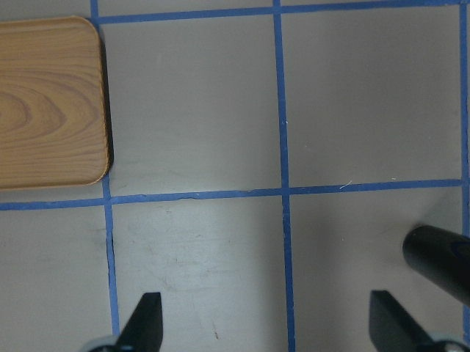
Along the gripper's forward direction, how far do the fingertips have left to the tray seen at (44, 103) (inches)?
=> Estimated 12.1 inches.
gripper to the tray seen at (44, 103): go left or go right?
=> Pretty sure it's left.
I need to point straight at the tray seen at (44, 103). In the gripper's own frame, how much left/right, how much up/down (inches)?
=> You'd move 10.6 inches left and 4.9 inches up.
